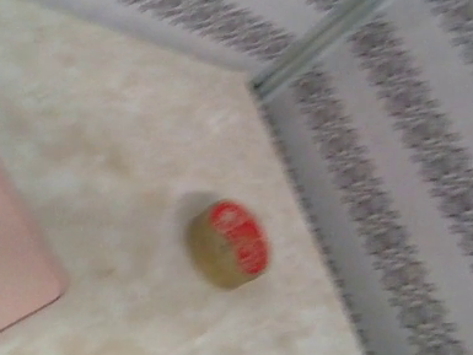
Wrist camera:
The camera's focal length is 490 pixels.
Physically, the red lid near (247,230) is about 9 centimeters in length.
